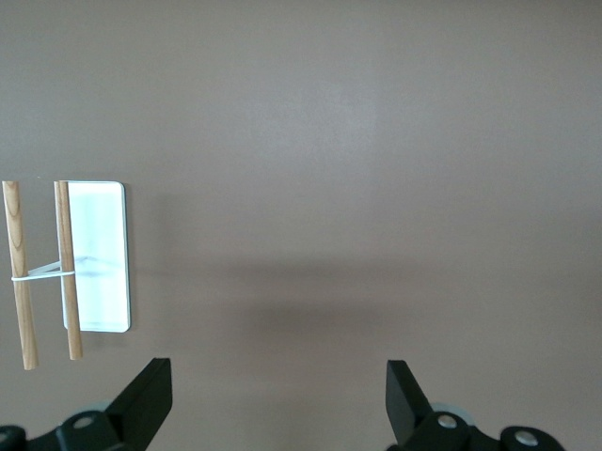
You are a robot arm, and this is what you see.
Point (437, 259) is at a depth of 21.6 inches.
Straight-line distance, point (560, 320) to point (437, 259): 8.4 inches.
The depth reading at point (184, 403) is 23.7 inches.
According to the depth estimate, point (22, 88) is 21.4 inches from the camera.
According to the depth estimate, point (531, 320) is 21.9 inches from the camera.
